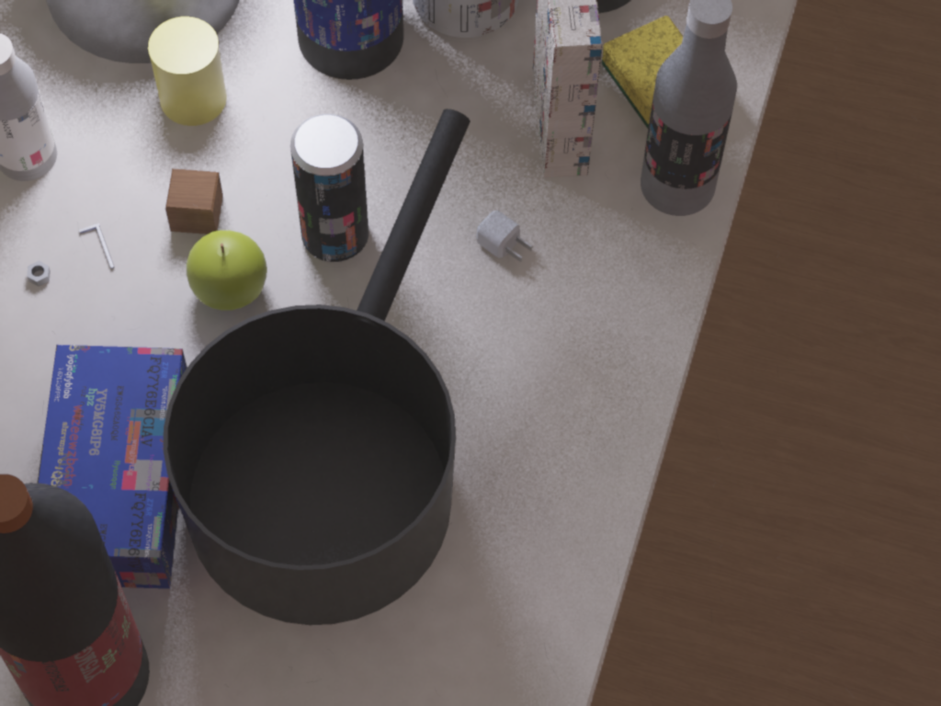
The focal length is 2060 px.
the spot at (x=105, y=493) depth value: 1.4 meters
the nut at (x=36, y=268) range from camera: 1.6 meters
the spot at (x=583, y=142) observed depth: 1.6 meters
